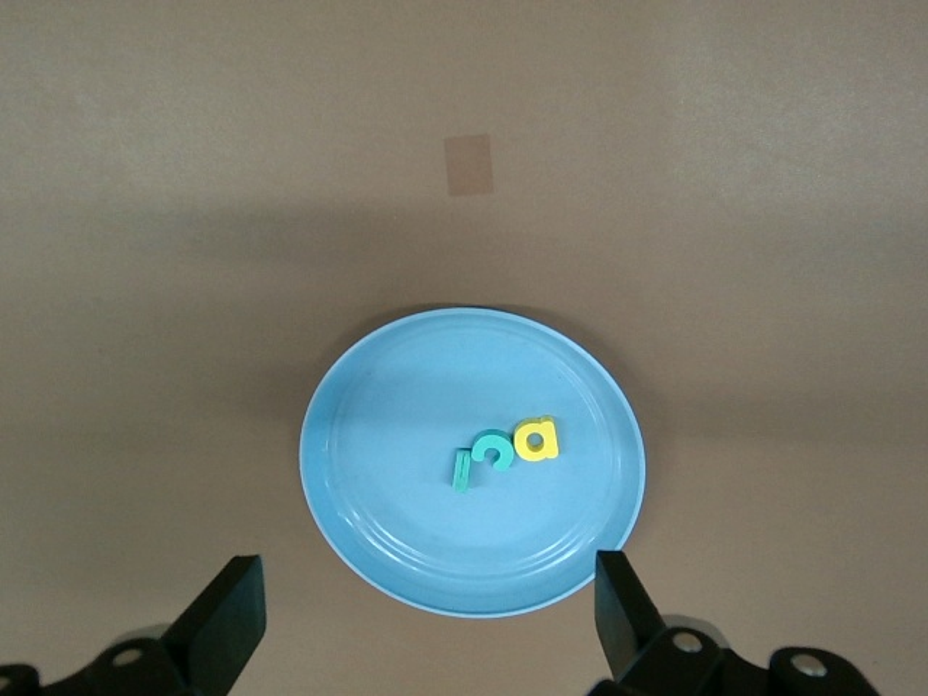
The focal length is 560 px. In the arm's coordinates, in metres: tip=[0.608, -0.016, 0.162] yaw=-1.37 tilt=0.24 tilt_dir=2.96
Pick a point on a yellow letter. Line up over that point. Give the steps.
Yellow letter: pixel (532, 427)
Going straight down, the gripper lands at: (476, 373)
Gap right in the image ≈ 0.032 m
Gap up in the image ≈ -0.030 m
Image right, in the arm's axes = (cos(yaw), sin(yaw)) = (cos(-1.37), sin(-1.37)) = (0.199, -0.980)
Image up, in the arm's axes = (-sin(yaw), cos(yaw)) = (0.980, 0.199)
Move = gap right * image right + gap up * image up = 0.032 * (0.199, -0.980) + (-0.030) * (0.980, 0.199) = (-0.023, -0.037) m
Target = tip + move = (0.608, -0.016) + (-0.023, -0.037) = (0.585, -0.053) m
Length of the move = sqrt((-0.023)^2 + (-0.037)^2) = 0.044 m
Already lined up (within 0.02 m)? 0.044 >= 0.02, so no
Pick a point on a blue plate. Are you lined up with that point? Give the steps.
Blue plate: pixel (503, 547)
Going straight down, the gripper lands at: (476, 373)
Gap right in the image ≈ 0.016 m
Gap up in the image ≈ -0.117 m
Image right, in the arm's axes = (cos(yaw), sin(yaw)) = (cos(-1.37), sin(-1.37)) = (0.199, -0.980)
Image up, in the arm's axes = (-sin(yaw), cos(yaw)) = (0.980, 0.199)
Move = gap right * image right + gap up * image up = 0.016 * (0.199, -0.980) + (-0.117) * (0.980, 0.199) = (-0.111, -0.039) m
Target = tip + move = (0.608, -0.016) + (-0.111, -0.039) = (0.497, -0.055) m
Length of the move = sqrt((-0.111)^2 + (-0.039)^2) = 0.118 m
Lined up (within 0.02 m)? 0.118 >= 0.02, so no
